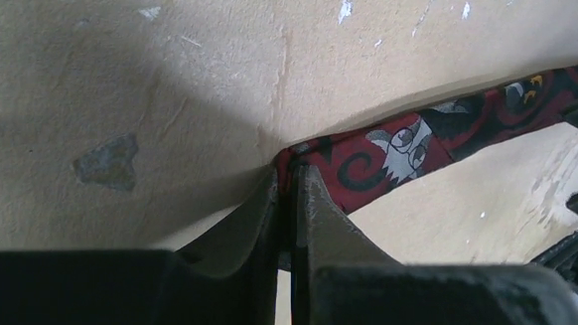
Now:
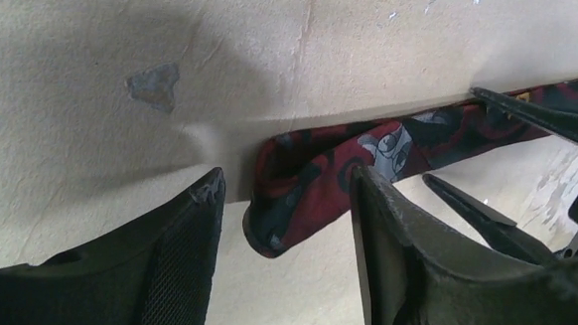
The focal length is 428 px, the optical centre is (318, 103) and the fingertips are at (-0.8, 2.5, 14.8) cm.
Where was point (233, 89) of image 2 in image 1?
[205, 151]
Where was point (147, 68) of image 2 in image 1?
[97, 145]
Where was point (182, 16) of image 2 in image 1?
[133, 80]
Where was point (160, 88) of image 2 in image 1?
[116, 165]
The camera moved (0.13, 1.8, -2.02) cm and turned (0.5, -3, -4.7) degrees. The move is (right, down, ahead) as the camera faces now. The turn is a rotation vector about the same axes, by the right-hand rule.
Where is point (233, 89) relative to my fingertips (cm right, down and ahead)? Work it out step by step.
Match in image 1: (205, 151)
Lens distortion: small
Corrected for the turn = (205, 151) rotated by (-0.5, 3, 4.7) degrees = (225, 146)
Disparity in y = 146 - 89 = 57 px
Pixels from centre = 146 - 103 = 43 px
Depth = (focal length × move down - pixels from centre × move ahead) / disparity = (428 × 1.8 - 43 × (-2.02)) / 57 = (770.4 - (-86.86)) / 57 = 857.26 / 57 = 15.0 cm
Right of the camera = (x - centre x) × depth / focal length = (233 - 318) × 15.0 / 428 = -3.0 cm
Down from the camera = (y - centre y) × depth / focal length = (89 - 103) × 15.0 / 428 = -0.5 cm
Offset = (right, down, depth) - fingertips = (-3.0, -0.5, 15.0) - (-0.8, 2.5, 14.8) = (-2.2, -3.0, 0.2) cm
Would closing now pinch that exact spot? no
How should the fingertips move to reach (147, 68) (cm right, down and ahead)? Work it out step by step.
Match in image 1: (97, 145)
Lens distortion: small
Corrected for the turn = (97, 145) rotated by (-0.5, 3, 4.7) degrees = (122, 131)
Disparity in y = 131 - 68 = 63 px
Pixels from centre = 131 - 103 = 28 px
Depth = (focal length × move down - pixels from centre × move ahead) / disparity = (428 × 1.8 - 28 × (-2.02)) / 63 = (770.4 - (-56.56)) / 63 = 826.96 / 63 = 13.1 cm
Right of the camera = (x - centre x) × depth / focal length = (147 - 318) × 13.1 / 428 = -5.2 cm
Down from the camera = (y - centre y) × depth / focal length = (68 - 103) × 13.1 / 428 = -1.1 cm
Offset = (right, down, depth) - fingertips = (-5.2, -1.1, 13.1) - (-0.8, 2.5, 14.8) = (-4.4, -3.6, -1.7) cm
Would closing now pinch that exact spot? no
